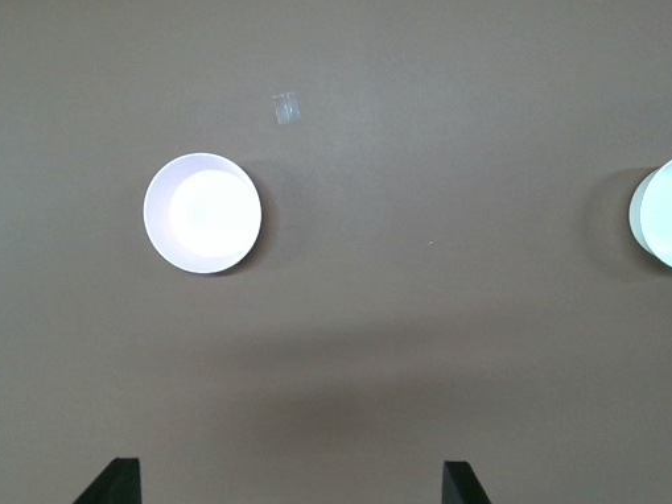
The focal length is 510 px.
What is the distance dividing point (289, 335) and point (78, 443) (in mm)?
283

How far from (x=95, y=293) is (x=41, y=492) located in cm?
25.5

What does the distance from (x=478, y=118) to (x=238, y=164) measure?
25.5 centimetres

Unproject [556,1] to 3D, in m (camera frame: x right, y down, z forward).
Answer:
(0.220, -0.250, 0.524)

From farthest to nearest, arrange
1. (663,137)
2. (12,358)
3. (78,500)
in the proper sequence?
(12,358) > (663,137) > (78,500)

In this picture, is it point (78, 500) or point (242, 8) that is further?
point (242, 8)

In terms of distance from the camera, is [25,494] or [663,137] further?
[25,494]

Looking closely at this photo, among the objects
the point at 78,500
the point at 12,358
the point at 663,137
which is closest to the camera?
the point at 78,500

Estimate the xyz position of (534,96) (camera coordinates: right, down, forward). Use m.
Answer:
(0.202, -0.158, 0.533)

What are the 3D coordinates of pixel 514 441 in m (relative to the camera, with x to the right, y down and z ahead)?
(0.199, 0.212, 0.564)

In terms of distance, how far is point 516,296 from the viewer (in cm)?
55.0

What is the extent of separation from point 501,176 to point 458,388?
23.4cm

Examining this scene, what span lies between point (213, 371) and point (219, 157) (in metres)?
0.23

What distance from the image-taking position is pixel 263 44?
1.758 ft

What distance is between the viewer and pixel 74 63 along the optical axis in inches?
21.33

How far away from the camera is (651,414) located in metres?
0.56

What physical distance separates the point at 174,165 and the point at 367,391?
317 mm

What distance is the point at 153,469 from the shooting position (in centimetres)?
57.8

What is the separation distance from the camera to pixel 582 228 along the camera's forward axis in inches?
21.36

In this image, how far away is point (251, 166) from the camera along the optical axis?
54.7cm

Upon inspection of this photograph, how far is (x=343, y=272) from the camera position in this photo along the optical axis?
554mm

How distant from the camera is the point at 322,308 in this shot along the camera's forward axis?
55.7 centimetres
